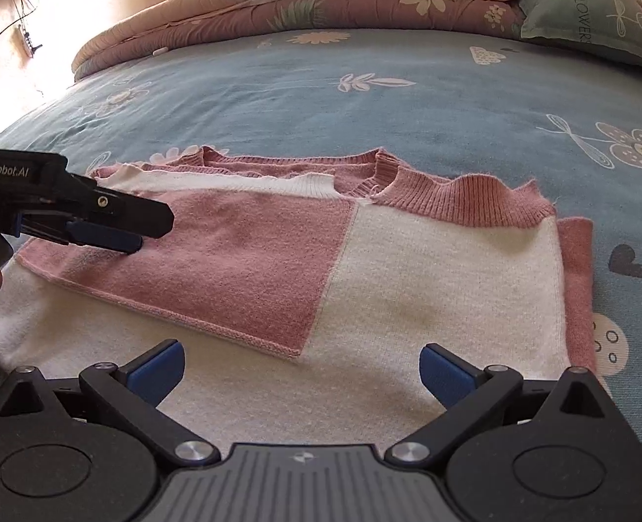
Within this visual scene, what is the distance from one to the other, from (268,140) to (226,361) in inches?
10.77

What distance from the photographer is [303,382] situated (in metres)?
0.16

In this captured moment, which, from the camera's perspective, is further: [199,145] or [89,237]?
[199,145]

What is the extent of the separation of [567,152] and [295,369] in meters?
0.34

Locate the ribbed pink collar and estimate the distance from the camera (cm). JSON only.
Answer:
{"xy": [458, 202], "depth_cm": 23.0}

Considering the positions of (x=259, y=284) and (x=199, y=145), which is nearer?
(x=259, y=284)

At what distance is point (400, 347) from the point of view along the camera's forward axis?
0.17 metres

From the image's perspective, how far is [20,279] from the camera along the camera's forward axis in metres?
0.24

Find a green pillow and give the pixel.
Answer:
(597,24)

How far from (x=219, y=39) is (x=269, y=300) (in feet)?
3.17

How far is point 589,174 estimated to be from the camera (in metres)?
0.27

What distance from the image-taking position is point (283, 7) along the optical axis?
30.04 inches

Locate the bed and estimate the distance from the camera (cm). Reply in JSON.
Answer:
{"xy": [414, 94], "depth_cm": 42.0}

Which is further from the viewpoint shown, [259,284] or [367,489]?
[259,284]

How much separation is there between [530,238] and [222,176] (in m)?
0.24

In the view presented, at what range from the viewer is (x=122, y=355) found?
6.92 inches

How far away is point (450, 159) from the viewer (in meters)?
0.30

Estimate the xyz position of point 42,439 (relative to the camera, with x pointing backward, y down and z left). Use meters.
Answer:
(-0.048, 0.033, 0.051)

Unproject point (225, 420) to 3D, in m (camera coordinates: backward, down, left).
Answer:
(-0.148, 0.070, 0.042)

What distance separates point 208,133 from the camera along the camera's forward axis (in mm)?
420
